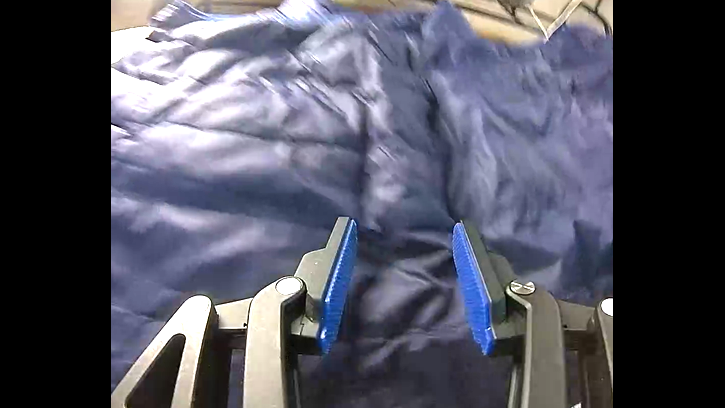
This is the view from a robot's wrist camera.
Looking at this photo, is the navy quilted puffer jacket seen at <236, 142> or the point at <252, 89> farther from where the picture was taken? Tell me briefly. The point at <252, 89> is more distant.
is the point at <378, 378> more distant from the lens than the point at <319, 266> Yes
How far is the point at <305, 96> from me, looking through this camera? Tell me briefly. That's 21.1 cm.
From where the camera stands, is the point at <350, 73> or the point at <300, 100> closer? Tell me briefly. The point at <300, 100> sits closer.
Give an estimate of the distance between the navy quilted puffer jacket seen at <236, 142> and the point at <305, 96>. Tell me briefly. Just about 6.5 cm.
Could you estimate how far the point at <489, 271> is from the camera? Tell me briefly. 8.4 cm.
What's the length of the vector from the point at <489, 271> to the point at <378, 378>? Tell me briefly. It comes to 7.6 cm.
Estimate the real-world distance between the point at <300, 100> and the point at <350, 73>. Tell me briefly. Around 6.6 cm.
